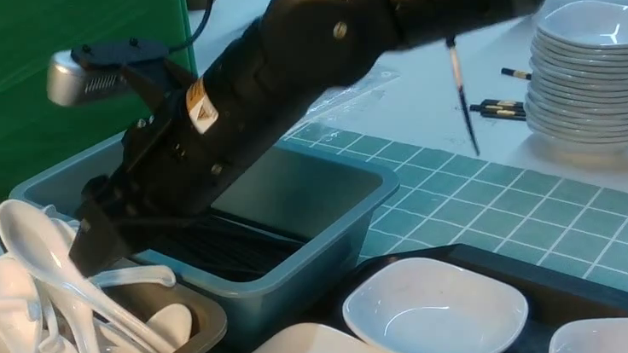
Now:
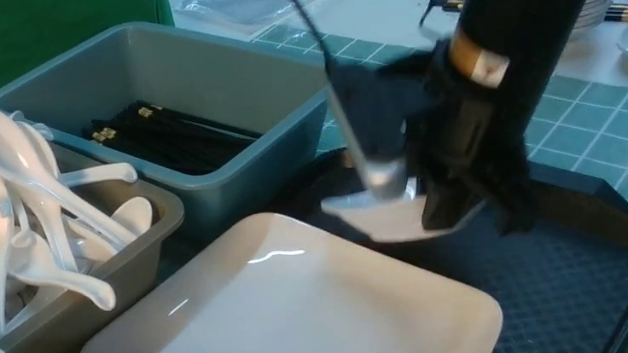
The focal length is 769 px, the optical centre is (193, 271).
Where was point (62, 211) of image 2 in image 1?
[94, 314]
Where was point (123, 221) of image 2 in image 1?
[159, 329]
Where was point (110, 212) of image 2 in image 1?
[145, 318]
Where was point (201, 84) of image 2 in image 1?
[237, 182]
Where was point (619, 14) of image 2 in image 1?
out of view
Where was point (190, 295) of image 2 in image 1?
out of view
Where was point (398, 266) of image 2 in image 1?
out of view
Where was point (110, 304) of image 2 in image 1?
out of view
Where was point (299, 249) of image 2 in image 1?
out of view
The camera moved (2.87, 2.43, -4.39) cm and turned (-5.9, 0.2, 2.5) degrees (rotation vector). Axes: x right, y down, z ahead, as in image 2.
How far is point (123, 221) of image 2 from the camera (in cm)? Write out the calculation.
Same point in image 1: (159, 329)
Lens distortion: small
Without the rotation = (159, 329) rotated by (5.9, -0.2, -2.5) degrees = (157, 251)
Shift in x = 157 - 123 = 34 px
Pixels from centre = 157 - 193 = -36 px
Depth = (focal length · move right - pixels from centre · move ahead) / shift = (769 · 2.87 - (-36) · (-4.39)) / 34 = (2207.03 - 158.04) / 34 = 2048.99 / 34 = 60.3 cm
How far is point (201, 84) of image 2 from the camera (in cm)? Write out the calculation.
Same point in image 1: (237, 182)
Lens distortion: small
Without the rotation = (237, 182) rotated by (5.9, -0.2, -2.5) degrees = (229, 99)
Shift in x = 229 - 201 = 28 px
Pixels from centre = 229 - 193 = 36 px
Depth = (focal length · move right - pixels from centre · move ahead) / shift = (769 · 2.87 - 36 · (-4.39)) / 28 = (2207.03 - (-158.04)) / 28 = 2365.07 / 28 = 84.5 cm
